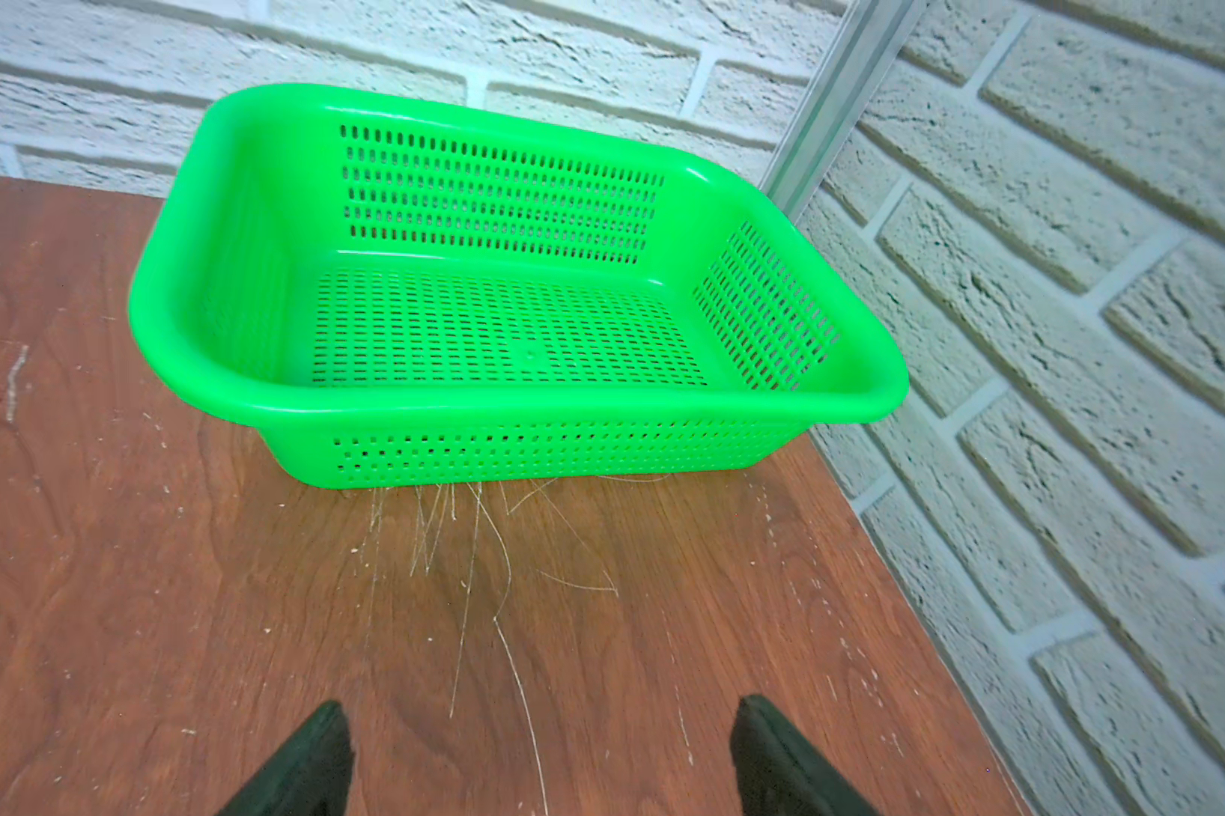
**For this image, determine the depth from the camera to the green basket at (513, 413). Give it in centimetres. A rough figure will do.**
21 cm.

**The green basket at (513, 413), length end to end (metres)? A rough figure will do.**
0.37 m.

